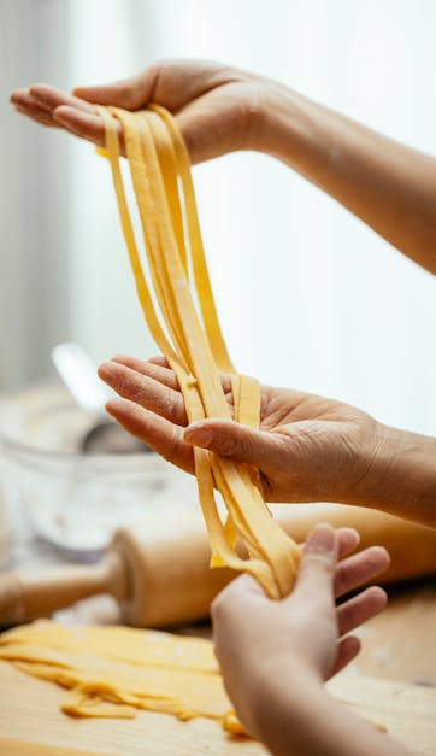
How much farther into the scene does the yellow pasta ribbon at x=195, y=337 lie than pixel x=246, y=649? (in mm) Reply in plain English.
253 mm behind.

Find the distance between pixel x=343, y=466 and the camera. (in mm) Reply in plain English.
Depth: 842 mm.

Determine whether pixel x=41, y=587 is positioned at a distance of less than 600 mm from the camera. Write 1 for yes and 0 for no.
0

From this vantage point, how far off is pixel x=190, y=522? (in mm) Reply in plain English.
1132 mm, roughly.

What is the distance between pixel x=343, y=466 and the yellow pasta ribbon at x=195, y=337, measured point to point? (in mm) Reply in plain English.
Best guess: 144 mm.

